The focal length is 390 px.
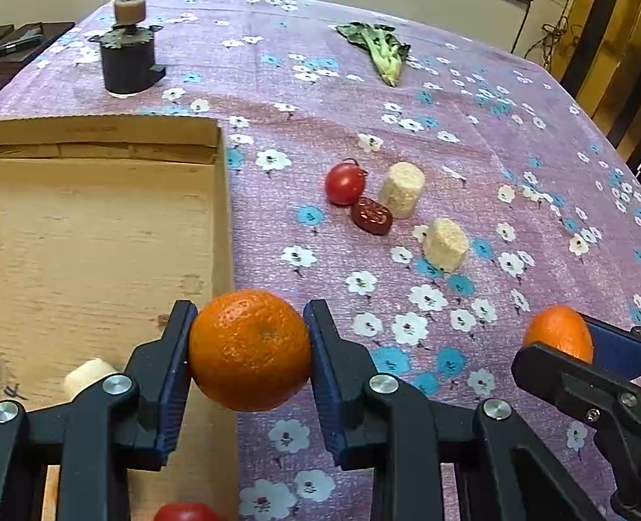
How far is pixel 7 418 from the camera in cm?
5.7

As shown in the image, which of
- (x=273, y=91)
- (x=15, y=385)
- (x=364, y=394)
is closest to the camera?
(x=364, y=394)

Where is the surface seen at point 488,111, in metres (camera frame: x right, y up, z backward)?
(0.237, 0.191, -0.465)

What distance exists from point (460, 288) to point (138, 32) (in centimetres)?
37.1

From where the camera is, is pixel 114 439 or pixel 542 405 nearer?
pixel 114 439

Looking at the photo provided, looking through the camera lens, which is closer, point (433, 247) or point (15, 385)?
point (15, 385)

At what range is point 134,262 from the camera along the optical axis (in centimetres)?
21.3

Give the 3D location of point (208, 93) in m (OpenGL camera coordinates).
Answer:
(-0.103, 0.158, -0.330)

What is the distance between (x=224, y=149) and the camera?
0.244 metres

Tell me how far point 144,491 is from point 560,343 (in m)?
0.183

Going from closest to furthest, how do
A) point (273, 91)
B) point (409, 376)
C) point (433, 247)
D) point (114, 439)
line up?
point (114, 439)
point (409, 376)
point (433, 247)
point (273, 91)

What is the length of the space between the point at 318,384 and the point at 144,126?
232 mm

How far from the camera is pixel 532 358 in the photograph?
12.0 cm

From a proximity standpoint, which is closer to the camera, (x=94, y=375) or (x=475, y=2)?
(x=94, y=375)

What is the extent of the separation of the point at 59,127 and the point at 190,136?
0.104m

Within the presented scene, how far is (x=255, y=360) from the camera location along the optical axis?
0.096 metres

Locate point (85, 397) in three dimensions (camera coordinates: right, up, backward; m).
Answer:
(-0.049, -0.032, -0.069)

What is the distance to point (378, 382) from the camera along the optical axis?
0.086m

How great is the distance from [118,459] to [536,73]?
0.900 metres

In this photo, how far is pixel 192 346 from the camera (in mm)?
99

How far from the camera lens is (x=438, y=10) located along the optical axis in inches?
45.87

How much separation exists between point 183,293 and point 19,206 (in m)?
0.140

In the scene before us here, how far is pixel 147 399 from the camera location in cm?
7.5
